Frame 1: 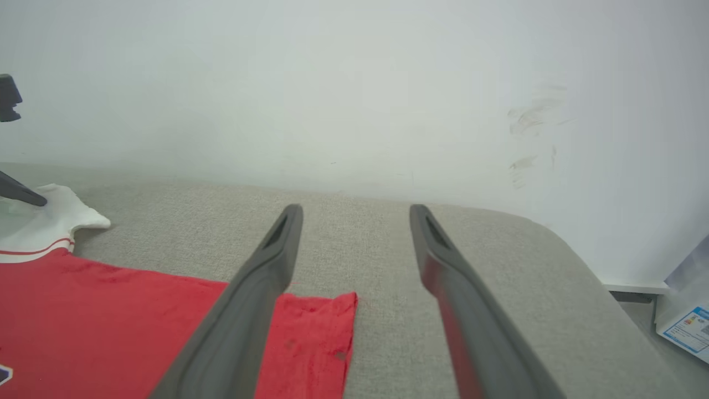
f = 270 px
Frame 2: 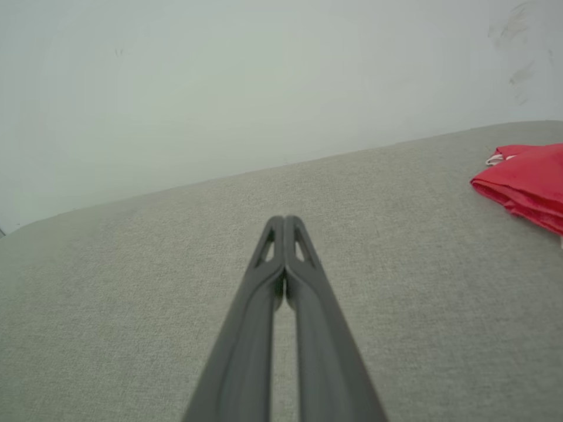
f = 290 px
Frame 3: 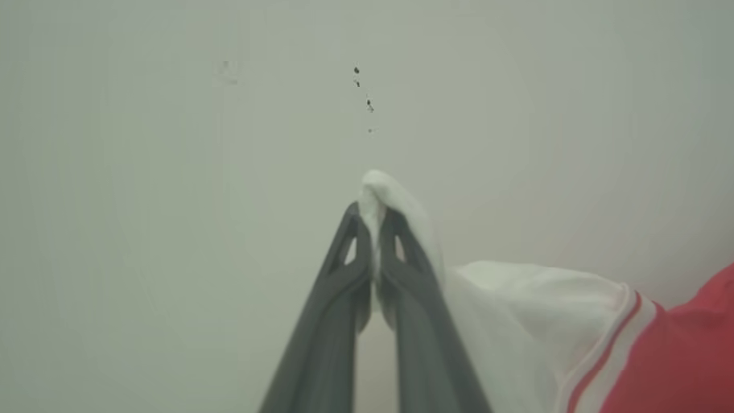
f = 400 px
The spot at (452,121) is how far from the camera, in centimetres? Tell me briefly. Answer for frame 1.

Approximately 48.5 centimetres.

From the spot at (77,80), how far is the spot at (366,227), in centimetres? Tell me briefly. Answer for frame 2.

Just about 70.5 centimetres.

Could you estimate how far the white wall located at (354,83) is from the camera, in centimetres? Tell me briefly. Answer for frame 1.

I'd estimate 46.8 centimetres.

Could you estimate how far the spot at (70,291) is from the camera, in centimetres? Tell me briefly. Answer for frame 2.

About 32.0 centimetres from the camera.

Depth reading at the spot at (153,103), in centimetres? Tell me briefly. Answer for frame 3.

Approximately 38.3 centimetres.

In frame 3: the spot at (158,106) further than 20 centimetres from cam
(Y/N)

Y

